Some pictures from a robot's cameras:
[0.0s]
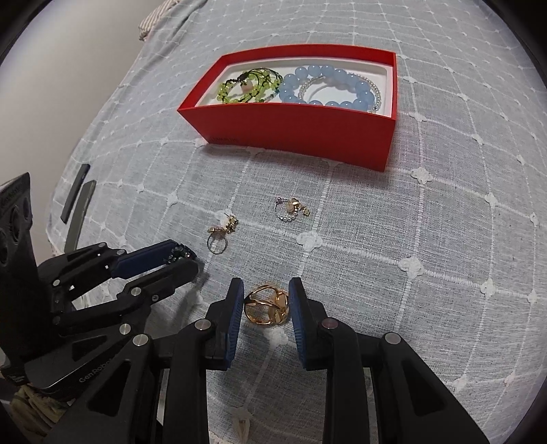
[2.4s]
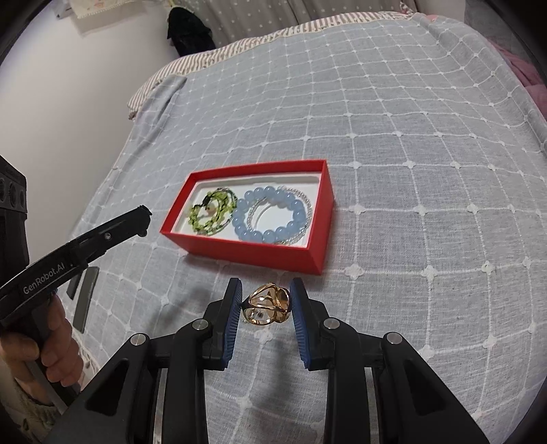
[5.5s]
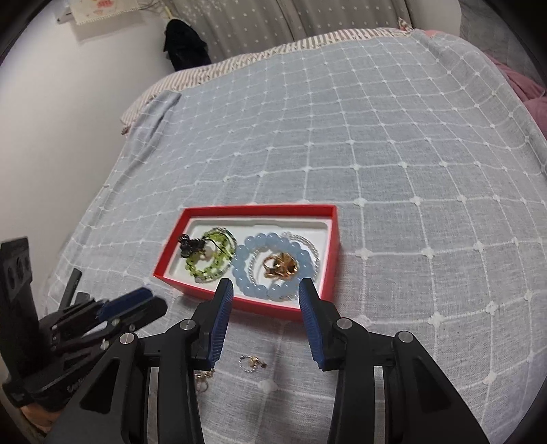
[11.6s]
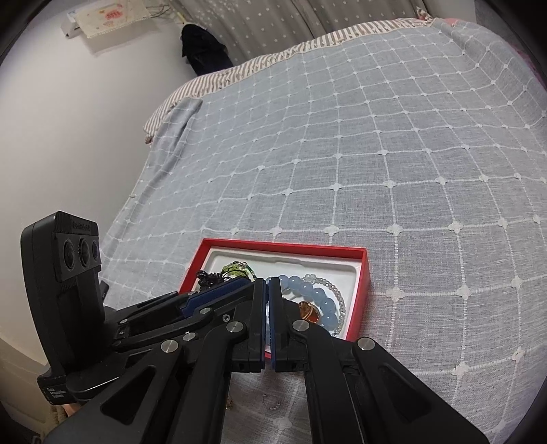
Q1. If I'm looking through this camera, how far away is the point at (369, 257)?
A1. Around 7.5 in

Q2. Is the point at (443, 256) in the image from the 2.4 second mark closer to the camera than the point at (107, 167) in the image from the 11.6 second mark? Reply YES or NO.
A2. YES

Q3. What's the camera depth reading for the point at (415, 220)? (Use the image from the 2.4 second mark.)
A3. Around 6.8 in

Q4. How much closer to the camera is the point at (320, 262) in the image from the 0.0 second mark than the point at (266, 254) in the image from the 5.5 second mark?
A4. 2.3 in

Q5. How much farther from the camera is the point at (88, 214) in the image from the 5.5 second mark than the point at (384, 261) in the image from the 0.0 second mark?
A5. 18.0 in

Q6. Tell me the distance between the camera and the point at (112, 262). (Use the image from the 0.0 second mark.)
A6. Around 5.0 in

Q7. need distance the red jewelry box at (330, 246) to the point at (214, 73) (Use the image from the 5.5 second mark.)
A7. Around 36.7 in

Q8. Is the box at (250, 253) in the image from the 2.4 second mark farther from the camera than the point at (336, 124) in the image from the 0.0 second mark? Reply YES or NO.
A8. YES

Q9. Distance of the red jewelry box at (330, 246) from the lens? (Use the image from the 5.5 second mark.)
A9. Around 6.2 in

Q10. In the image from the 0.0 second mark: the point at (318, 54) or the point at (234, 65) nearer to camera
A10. The point at (318, 54)

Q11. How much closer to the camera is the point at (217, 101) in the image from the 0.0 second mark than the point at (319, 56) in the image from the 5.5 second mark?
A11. 13.2 in

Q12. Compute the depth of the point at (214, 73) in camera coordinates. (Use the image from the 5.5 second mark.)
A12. Around 27.8 in

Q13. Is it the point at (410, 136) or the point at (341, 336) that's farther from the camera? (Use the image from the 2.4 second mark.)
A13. The point at (410, 136)

